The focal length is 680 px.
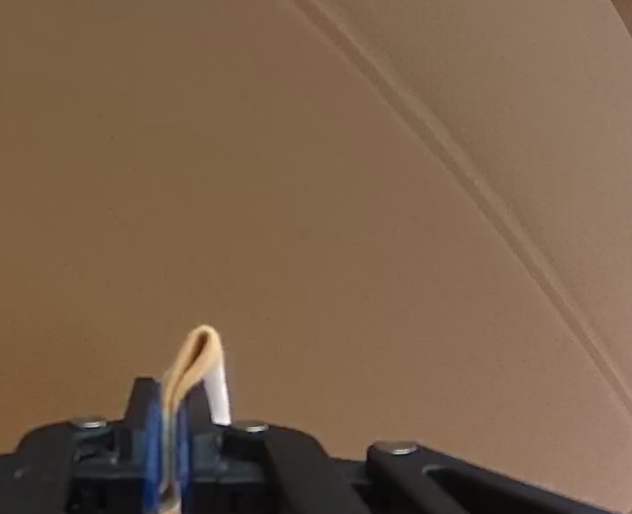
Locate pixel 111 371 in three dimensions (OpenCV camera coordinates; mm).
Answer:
(-91, 53, 293)

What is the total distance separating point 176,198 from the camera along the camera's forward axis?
268 mm

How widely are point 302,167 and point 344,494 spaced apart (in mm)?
206

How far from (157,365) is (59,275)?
2.49 inches

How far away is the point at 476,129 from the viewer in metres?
0.303

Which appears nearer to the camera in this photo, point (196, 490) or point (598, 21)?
point (196, 490)

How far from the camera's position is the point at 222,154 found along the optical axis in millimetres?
266

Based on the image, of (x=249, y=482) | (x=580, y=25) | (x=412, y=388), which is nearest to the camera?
(x=249, y=482)

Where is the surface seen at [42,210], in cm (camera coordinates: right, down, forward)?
(-10.8, -1.8, 25.2)

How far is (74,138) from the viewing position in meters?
0.244

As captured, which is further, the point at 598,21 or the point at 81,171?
the point at 598,21

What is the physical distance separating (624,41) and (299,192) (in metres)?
0.198

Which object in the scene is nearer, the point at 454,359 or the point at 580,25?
the point at 580,25

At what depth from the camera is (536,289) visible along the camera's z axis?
0.358m

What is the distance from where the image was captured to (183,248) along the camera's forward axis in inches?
10.93

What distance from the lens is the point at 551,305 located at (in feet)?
1.203

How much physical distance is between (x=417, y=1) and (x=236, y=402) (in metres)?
0.201

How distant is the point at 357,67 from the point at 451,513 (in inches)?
8.61

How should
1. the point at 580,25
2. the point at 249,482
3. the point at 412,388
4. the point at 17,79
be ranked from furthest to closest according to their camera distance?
the point at 412,388
the point at 580,25
the point at 17,79
the point at 249,482

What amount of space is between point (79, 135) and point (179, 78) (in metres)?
0.045

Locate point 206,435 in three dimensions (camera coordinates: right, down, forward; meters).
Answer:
(-0.018, 0.030, 0.110)

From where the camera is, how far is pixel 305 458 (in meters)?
0.097

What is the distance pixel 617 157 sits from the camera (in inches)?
13.64
